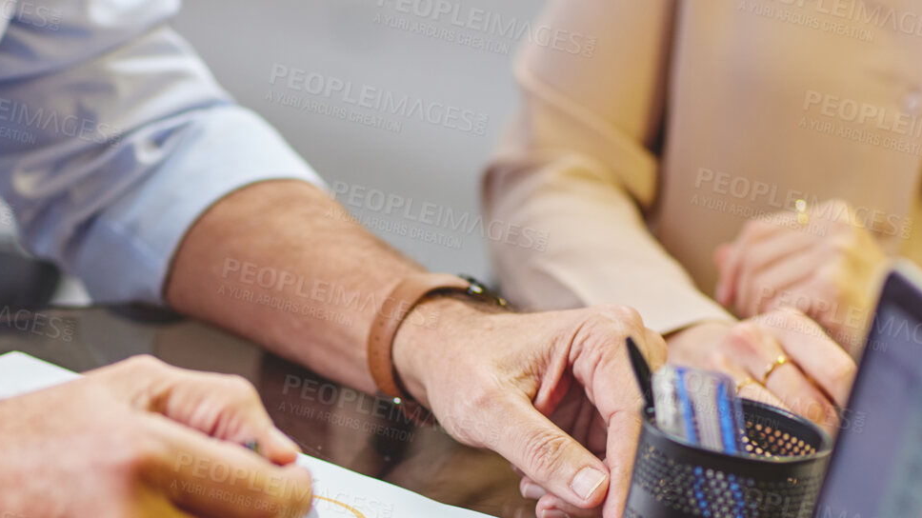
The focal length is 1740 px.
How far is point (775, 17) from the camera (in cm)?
103.5
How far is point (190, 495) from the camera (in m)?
0.600
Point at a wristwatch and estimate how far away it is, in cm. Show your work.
Location: (403, 310)
Edges: (368, 368), (455, 276)
Size in pixels = sqrt((455 - 368)^2 + (368 - 276)^2) = 127 px
Real size ≈ 6.2 cm
Distance = focal length * real size / size in pixels = 1740 * 6.2 / 127 = 84.9 cm
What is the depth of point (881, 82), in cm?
102.4
